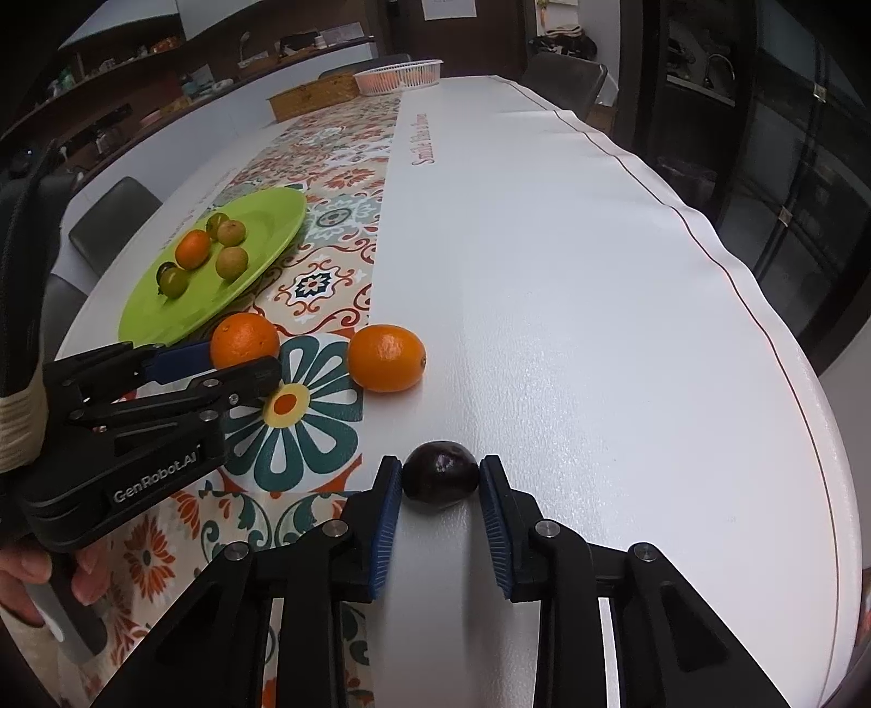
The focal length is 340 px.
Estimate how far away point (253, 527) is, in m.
0.126
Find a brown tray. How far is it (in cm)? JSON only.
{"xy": [313, 101], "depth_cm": 67.4}
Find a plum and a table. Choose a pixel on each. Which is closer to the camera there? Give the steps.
Plum: pixel (440, 475), depth ≈ 10.9 cm
Table: pixel (599, 272), depth ≈ 18.8 cm
Depths: 10.9 < 18.8
Closer to the camera: plum
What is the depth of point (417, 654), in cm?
9.3
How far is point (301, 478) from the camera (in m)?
0.137
